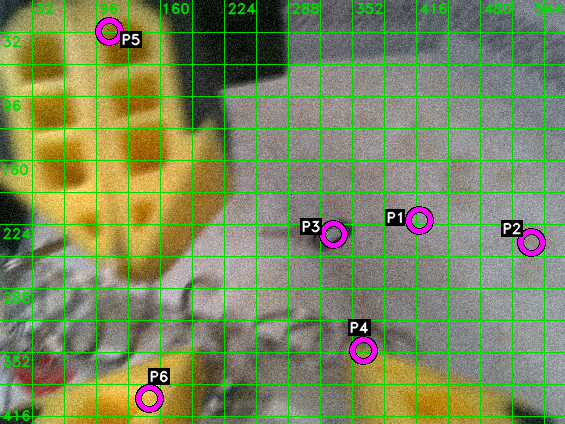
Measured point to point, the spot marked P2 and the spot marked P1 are 11.6 cm apart.
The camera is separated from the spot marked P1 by 41.8 cm.
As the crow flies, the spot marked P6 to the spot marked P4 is 4.6 cm.
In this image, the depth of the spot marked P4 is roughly 8.6 cm.
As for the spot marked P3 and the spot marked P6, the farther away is the spot marked P3.
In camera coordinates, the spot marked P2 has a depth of 40.5 cm.
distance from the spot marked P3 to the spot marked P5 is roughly 32.5 cm
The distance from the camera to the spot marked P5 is 8.5 cm.
